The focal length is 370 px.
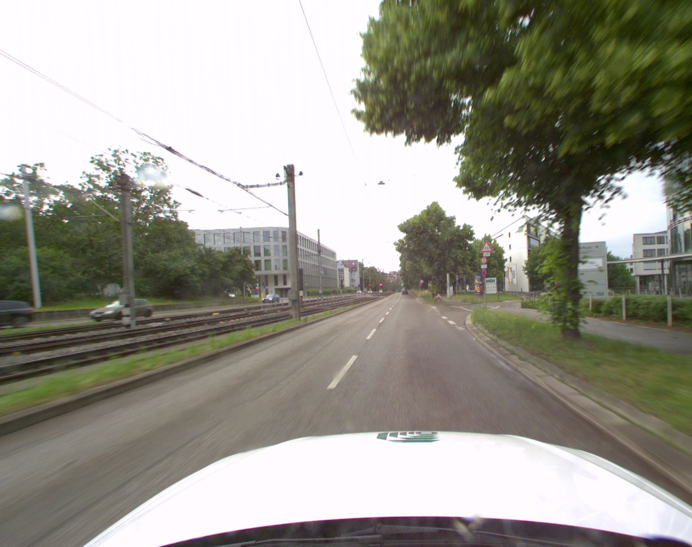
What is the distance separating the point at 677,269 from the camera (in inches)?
1283

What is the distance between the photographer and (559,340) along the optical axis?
756cm

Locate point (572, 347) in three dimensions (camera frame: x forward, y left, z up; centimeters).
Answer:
(716, -481, -154)

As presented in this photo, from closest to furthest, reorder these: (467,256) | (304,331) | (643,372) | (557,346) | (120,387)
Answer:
(643,372) < (120,387) < (557,346) < (304,331) < (467,256)

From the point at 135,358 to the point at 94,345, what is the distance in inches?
230

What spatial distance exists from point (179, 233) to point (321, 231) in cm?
1987

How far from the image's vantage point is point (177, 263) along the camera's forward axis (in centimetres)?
4882

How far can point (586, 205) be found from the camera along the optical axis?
738 centimetres

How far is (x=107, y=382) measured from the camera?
22.0 ft

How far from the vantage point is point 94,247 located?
134 feet

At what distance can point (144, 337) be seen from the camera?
16.1 meters

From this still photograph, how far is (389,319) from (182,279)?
114 ft

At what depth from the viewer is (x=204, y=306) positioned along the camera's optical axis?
159 feet

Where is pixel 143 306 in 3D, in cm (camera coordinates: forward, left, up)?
(3015, 1460, -251)

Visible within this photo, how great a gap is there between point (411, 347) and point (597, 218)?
5.36m

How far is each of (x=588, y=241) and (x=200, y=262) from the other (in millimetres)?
47506

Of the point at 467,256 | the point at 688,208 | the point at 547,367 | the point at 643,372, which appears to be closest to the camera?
the point at 643,372

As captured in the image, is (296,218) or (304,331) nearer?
(304,331)

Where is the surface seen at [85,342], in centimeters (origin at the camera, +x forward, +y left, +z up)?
(1462, 898, -244)

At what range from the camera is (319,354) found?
30.9ft

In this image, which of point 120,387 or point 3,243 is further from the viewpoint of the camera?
point 3,243

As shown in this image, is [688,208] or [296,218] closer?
[688,208]

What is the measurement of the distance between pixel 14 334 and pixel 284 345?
15612 millimetres
